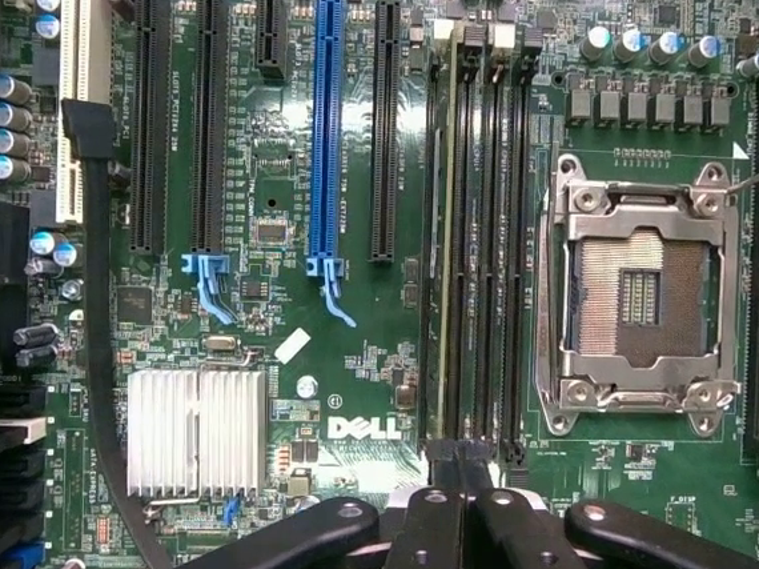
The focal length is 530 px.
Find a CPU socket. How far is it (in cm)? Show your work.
Position in the image: (638, 257)
Endpoints: (636, 411), (638, 182)
Apparent size = √((638 - 636)² + (411 - 182)²) = 229 px
Physical size ≈ 8.4 cm
Distance from the camera = focal length × physical size / apparent size = 530 × 8.4 / 229 = 19.4 cm
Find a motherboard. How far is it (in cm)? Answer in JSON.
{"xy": [432, 197], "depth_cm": 18.9}
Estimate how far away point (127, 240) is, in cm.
18.6
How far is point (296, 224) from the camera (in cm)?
18.8
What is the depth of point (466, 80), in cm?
18.7
